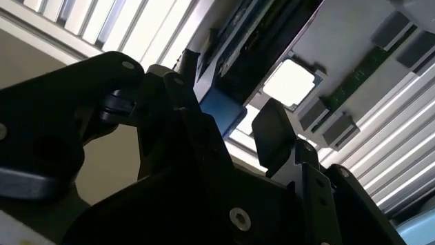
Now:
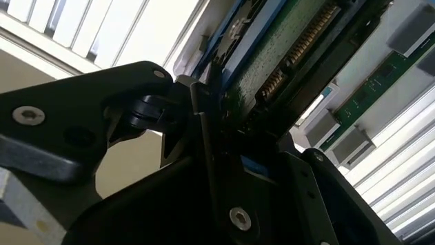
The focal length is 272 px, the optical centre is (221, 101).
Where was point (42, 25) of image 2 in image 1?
[54, 15]
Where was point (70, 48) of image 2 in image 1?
[80, 36]
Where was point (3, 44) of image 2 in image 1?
[18, 32]
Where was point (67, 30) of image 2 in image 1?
[76, 21]
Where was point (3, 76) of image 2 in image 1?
[18, 63]
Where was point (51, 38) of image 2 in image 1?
[62, 27]
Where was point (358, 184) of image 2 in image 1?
[343, 161]
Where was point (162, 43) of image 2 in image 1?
[163, 31]
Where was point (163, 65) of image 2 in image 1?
[164, 51]
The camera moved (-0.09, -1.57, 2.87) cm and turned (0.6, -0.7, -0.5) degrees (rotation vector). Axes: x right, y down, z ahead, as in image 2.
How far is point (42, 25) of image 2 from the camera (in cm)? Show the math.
In image 1: (54, 15)
Lens distortion: small
Corrected for the turn = (54, 15) rotated by (-0.6, 0.7, 0.5) degrees = (60, 17)
Parallax in x = 60 - 42 = 18 px
Pixels from centre = 60 - 221 = -161 px
Depth = (focal length × move right - pixels from centre × move ahead) / parallax = (272 × (-0.09) - (-161) × 2.87) / 18 = (-24.48 - (-462.07)) / 18 = 437.59 / 18 = 24.3 cm
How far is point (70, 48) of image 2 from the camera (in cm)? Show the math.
In image 1: (80, 36)
Lens distortion: small
Corrected for the turn = (80, 36) rotated by (-0.6, 0.7, 0.5) degrees = (85, 38)
Parallax in x = 85 - 70 = 15 px
Pixels from centre = 85 - 221 = -136 px
Depth = (focal length × move right - pixels from centre × move ahead) / parallax = (272 × (-0.09) - (-136) × 2.87) / 15 = (-24.48 - (-390.32)) / 15 = 365.84 / 15 = 24.4 cm
